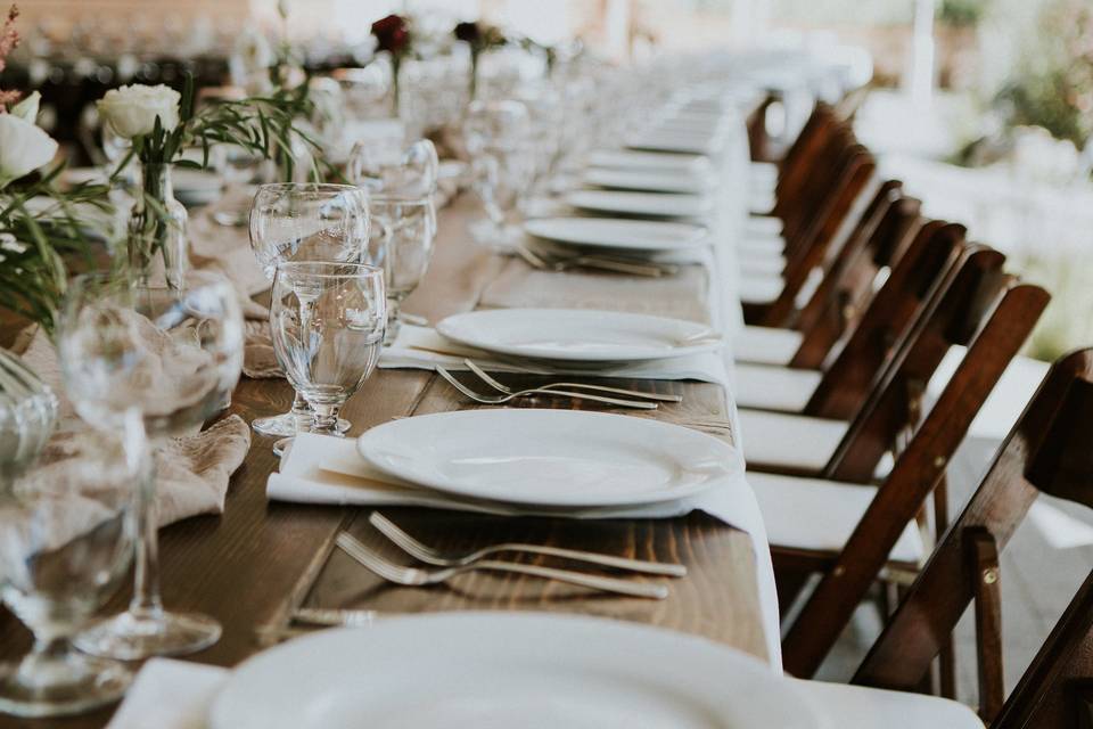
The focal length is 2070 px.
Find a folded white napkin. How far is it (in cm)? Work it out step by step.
Location: (375, 488)
Opposite edges: (270, 474), (766, 547)
Size in the image = √((766 - 270)² + (547 - 474)²) = 501 px
Physical size ≈ 31.3 cm
Distance = focal length · physical size / size in the image = 2070 · 31.3 / 501 = 129.3 cm
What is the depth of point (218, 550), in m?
1.204
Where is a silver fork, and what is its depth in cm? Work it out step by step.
Location: (494, 566)
Opposite edges: (337, 543), (667, 591)
Size in the image = √((667 - 337)² + (591 - 543)²) = 333 px
Physical size ≈ 18.8 cm
Distance = focal length · physical size / size in the image = 2070 · 18.8 / 333 = 116.9 cm
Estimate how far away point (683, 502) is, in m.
1.274
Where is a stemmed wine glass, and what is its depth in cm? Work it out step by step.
Location: (167, 398)
Opposite edges: (144, 657), (150, 288)
Size in the image = √((150 - 144)² + (657 - 288)²) = 369 px
Physical size ≈ 19.6 cm
Distance = focal length · physical size / size in the image = 2070 · 19.6 / 369 = 110.0 cm
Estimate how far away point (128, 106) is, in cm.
156.4
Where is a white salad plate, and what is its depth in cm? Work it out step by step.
Location: (549, 456)
Opposite edges: (358, 449), (737, 466)
Size in the image = √((737 - 358)² + (466 - 449)²) = 379 px
Physical size ≈ 24.6 cm
Distance = focal length · physical size / size in the image = 2070 · 24.6 / 379 = 134.4 cm
